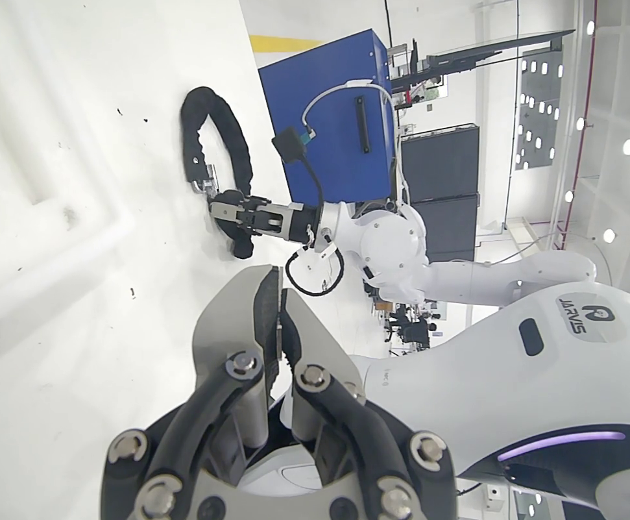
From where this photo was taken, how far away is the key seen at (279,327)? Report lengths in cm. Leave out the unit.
11.8
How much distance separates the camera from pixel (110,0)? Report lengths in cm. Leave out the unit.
31.4
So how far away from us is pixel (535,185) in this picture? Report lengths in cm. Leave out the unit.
627.1
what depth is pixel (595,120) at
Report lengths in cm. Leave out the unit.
543.2
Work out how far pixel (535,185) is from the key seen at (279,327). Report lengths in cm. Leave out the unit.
756.1
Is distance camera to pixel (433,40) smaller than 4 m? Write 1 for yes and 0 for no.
0
